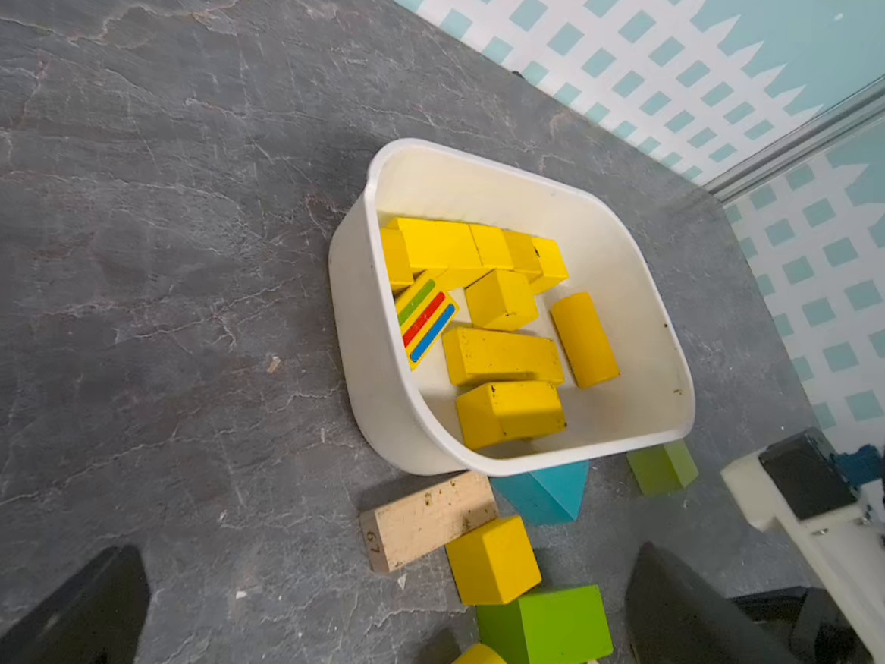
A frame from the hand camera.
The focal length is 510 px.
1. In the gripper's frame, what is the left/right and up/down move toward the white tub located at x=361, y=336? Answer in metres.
0.009 left and 0.037 down
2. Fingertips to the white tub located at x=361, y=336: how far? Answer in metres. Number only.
0.145
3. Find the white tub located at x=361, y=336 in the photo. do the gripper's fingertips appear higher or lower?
lower
